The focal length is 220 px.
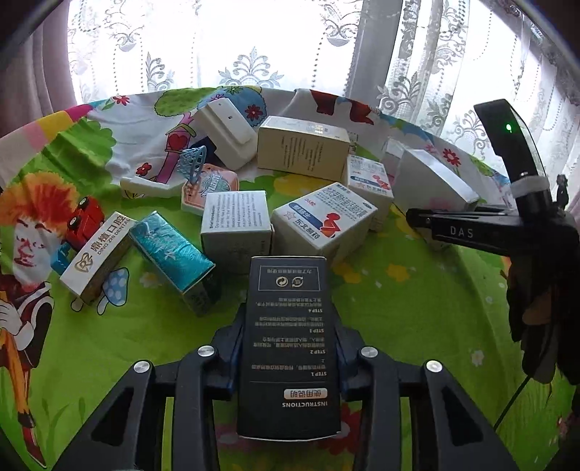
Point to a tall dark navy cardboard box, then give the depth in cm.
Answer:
(286, 337), 8.5 cm

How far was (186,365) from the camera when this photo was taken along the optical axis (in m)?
0.066

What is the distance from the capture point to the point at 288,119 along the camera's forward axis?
0.227 m

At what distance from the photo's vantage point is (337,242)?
129 millimetres

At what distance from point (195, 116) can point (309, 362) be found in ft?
0.769

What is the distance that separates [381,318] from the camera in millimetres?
136

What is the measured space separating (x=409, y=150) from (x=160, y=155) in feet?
0.859

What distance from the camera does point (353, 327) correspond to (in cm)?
13.0

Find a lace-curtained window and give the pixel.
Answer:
[290, 44]

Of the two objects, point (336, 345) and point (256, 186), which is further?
point (256, 186)

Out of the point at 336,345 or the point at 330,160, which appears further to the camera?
the point at 330,160

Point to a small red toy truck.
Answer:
[83, 221]

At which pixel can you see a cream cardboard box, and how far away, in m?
[303,147], 0.211 m

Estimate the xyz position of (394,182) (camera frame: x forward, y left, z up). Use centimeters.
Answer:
(21.0, -11.5, 7.2)

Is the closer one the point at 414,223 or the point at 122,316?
the point at 122,316

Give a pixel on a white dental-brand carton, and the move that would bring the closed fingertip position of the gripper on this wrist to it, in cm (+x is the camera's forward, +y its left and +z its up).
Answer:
(96, 254), offset (-1.1, 13.8, 3.2)

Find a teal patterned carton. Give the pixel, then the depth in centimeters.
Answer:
(170, 254), 11.3 centimeters

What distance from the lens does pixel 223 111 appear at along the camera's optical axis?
203mm

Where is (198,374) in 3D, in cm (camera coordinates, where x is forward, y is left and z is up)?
(6.3, 3.0, -4.2)

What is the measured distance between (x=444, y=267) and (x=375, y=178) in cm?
10.6

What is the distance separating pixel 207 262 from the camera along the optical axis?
0.113 metres

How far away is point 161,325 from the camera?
11.6 cm

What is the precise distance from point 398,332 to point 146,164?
0.281 m
